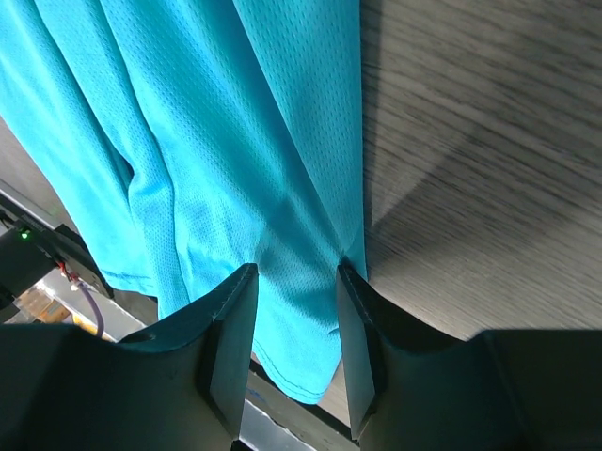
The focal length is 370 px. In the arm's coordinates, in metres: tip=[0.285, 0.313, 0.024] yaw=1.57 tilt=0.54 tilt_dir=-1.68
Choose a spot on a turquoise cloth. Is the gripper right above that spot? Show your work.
Turquoise cloth: pixel (191, 127)
Spot straight below the gripper: (295, 269)
Offset right in the picture ≈ -0.038 m
Offset up in the picture ≈ 0.055 m
Picture right, in the arm's axes = (cos(yaw), sin(yaw)) = (cos(1.57), sin(1.57)) = (0.001, 1.000)
Picture up, in the arm's axes = (-sin(yaw), cos(yaw)) = (-1.000, 0.001)
Move = offset right * picture right + offset up * picture up = -0.038 * (0.001, 1.000) + 0.055 * (-1.000, 0.001) = (-0.055, -0.038) m
New position = tip + move = (0.285, 0.313) + (-0.055, -0.038) = (0.230, 0.275) m
Length of the move = sqrt((-0.055)^2 + (-0.038)^2) = 0.067 m
Lined up (within 0.02 m)? 0.067 >= 0.02, so no
